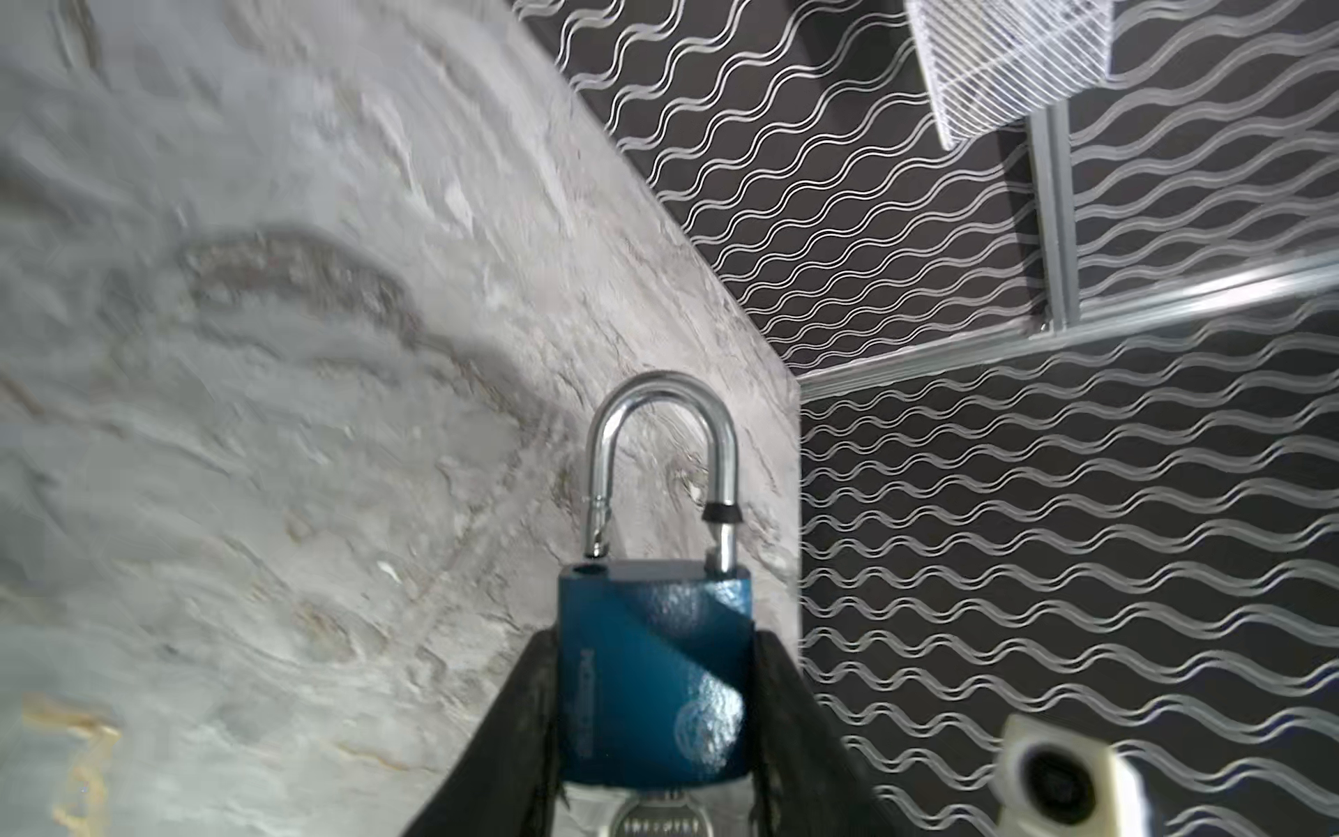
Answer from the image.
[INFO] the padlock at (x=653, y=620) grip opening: 0.036 metres
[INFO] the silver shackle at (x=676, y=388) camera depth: 0.100 metres
